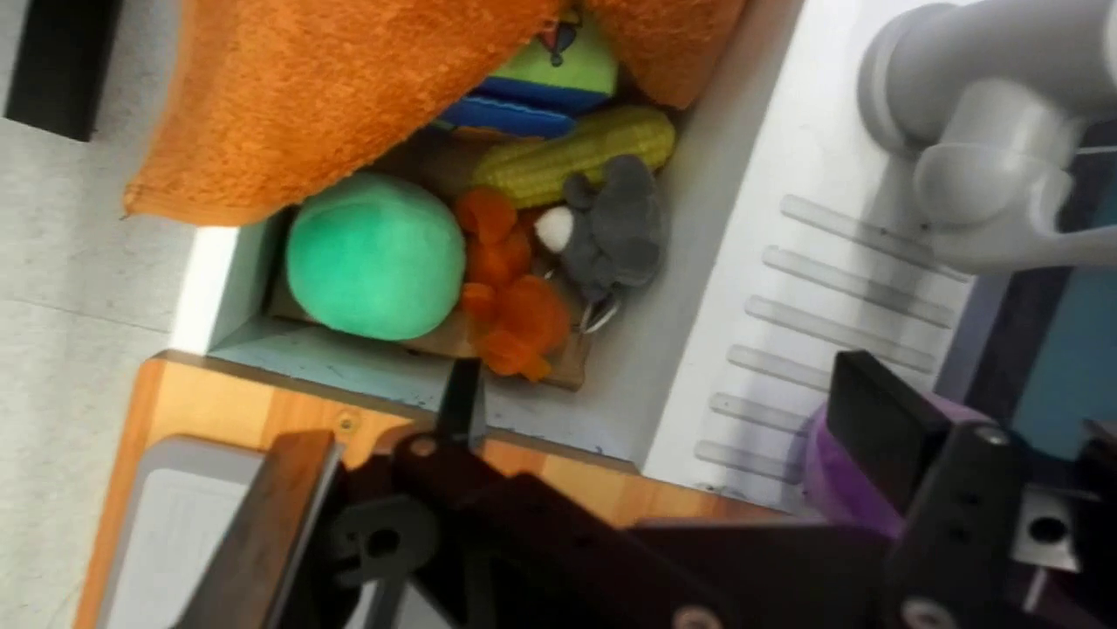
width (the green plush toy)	65mm.
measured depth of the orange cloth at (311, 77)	176mm.
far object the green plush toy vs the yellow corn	The yellow corn.
